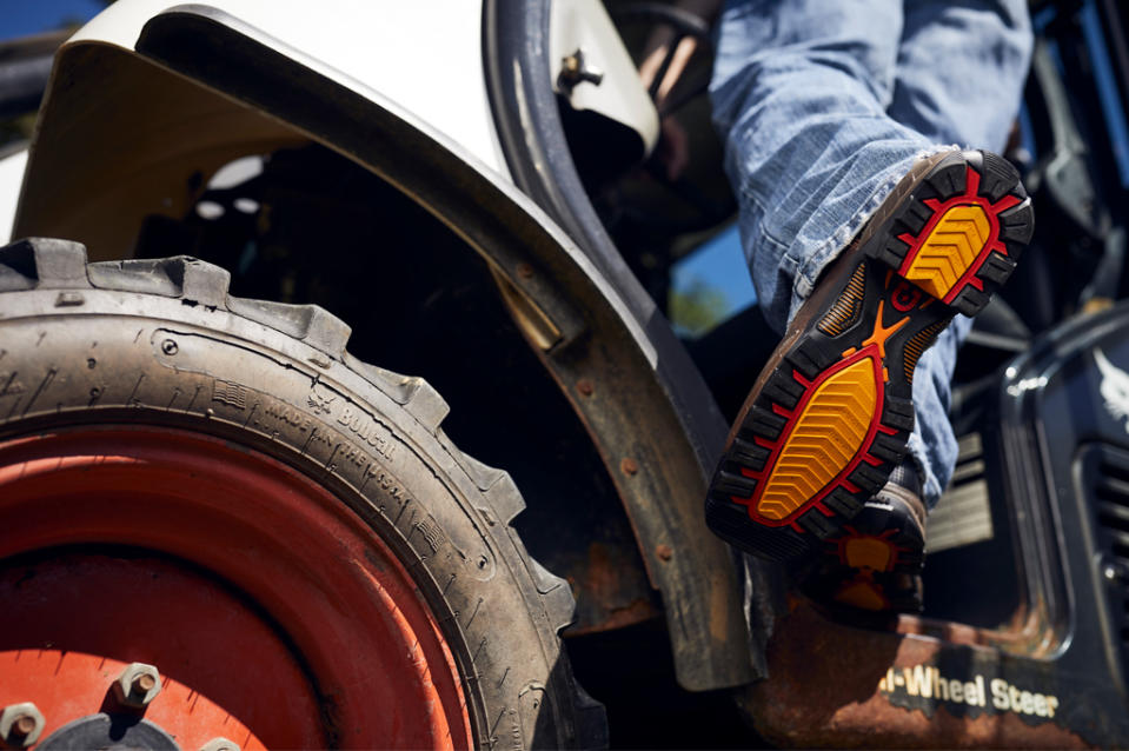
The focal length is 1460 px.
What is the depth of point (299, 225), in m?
1.233
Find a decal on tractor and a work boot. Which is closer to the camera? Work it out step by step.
Decal on tractor: at (963, 693), depth ≈ 115.9 cm
Work boot: at (864, 356), depth ≈ 95.7 cm
Comparison: 95.7 < 115.9
Closer to the camera: work boot
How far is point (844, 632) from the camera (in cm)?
110.9
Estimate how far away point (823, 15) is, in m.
1.180
